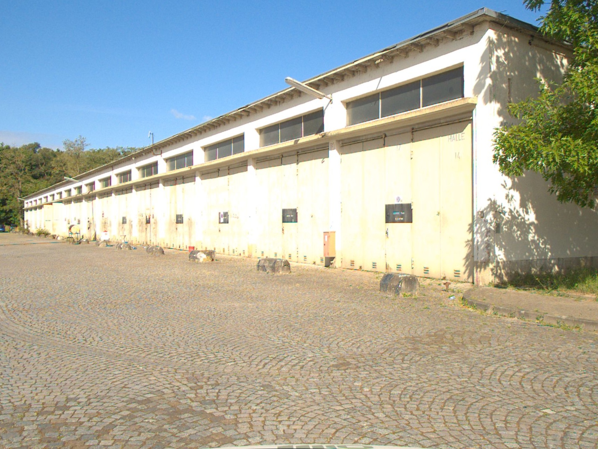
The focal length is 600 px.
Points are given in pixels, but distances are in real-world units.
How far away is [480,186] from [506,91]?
2.04m

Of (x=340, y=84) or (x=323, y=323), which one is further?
(x=340, y=84)

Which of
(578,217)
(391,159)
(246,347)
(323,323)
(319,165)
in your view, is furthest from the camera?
(319,165)

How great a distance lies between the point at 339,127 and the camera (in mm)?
18158

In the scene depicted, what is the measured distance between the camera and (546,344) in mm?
7943

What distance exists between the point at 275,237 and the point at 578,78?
1448cm

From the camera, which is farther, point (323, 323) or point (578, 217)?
point (578, 217)

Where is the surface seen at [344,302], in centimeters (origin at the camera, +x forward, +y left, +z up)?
(1163, -87, -142)

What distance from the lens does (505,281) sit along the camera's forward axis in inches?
512

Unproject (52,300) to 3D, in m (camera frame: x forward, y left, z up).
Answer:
(12.83, 5.27, -1.54)

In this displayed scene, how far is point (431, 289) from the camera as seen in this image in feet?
43.1

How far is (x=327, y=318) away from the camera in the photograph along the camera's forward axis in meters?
9.92

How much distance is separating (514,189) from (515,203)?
28 cm

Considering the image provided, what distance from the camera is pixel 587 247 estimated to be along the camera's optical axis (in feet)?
48.1

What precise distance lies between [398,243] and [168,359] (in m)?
9.85

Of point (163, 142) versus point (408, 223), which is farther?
point (163, 142)

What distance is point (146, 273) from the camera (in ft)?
60.3

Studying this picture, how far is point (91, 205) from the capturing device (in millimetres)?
52772

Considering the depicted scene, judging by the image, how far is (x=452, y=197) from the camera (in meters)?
14.3

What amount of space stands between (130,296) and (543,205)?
9495 mm

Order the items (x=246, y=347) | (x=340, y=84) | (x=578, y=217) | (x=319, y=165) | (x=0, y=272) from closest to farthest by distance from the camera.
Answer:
(x=246, y=347), (x=578, y=217), (x=340, y=84), (x=319, y=165), (x=0, y=272)

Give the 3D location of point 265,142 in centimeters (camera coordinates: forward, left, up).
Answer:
(2316, 130, 301)

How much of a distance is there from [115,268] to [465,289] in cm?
1273
